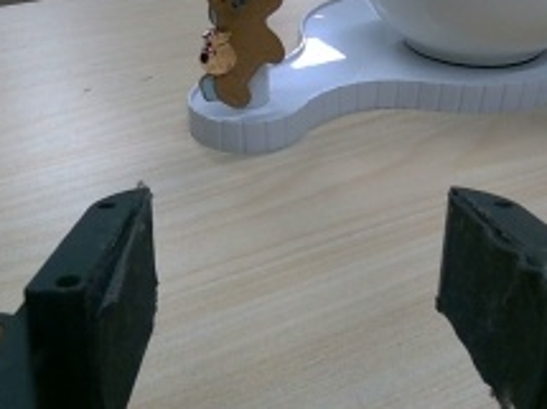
The surface at <222, 80> has a depth from the camera of 9.2 in.
Straight-line distance, the surface at <250, 168> to the surface at <222, 80>: 1.6 in.
Measured from the camera, the surface at <515, 16> is 9.7 in away.
From the viewpoint, the surface at <265, 163> is farther than the surface at <95, 250> by approximately 6.3 in.
From the surface at <515, 16> to the surface at <265, 163> it is 5.1 in.
